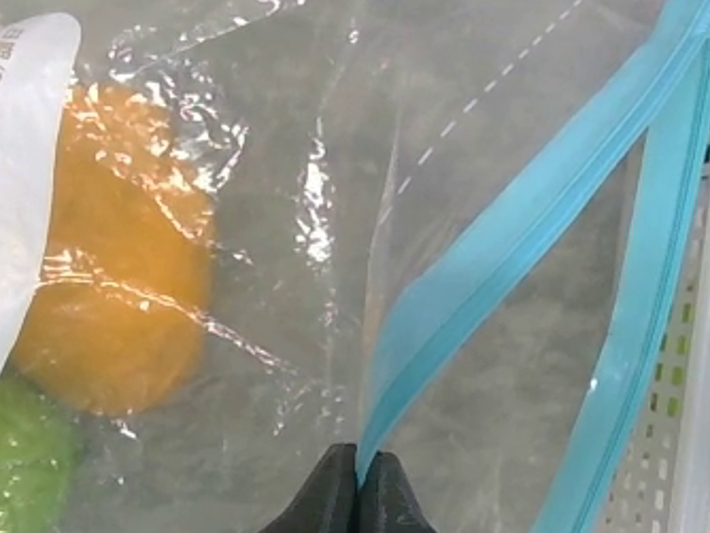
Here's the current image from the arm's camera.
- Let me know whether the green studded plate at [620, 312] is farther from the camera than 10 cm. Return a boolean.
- I'd need a view that shows the green studded plate, and this one doesn't.
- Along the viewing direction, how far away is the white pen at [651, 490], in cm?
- I'd need a view that shows the white pen, and this one doesn't.
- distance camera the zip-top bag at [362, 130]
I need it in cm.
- I'd estimate 31.2 cm.
